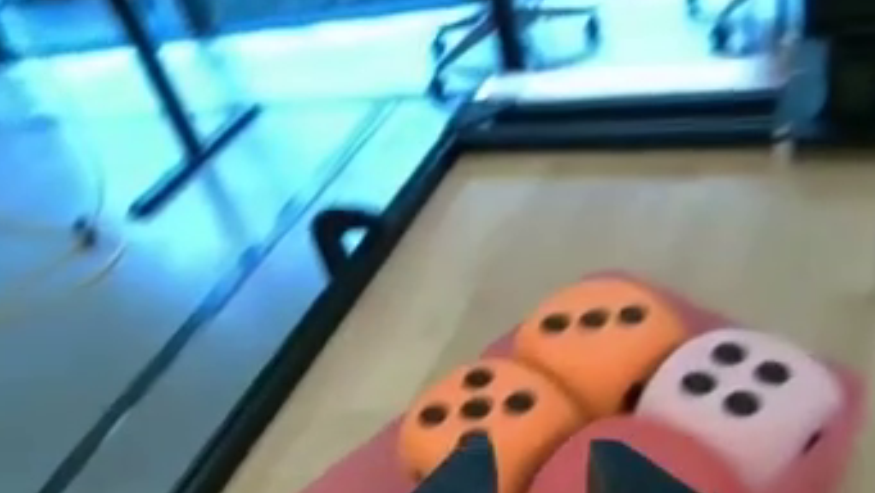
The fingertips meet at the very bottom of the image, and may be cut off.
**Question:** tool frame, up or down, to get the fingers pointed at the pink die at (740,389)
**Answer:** down

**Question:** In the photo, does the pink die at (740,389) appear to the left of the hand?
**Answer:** no

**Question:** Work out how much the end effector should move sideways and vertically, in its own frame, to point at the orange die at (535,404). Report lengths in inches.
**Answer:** right by 1.2 in, down by 5.0 in

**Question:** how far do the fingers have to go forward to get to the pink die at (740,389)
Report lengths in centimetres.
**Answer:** 27.2 cm

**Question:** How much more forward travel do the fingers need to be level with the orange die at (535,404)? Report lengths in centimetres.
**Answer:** 29.7 cm

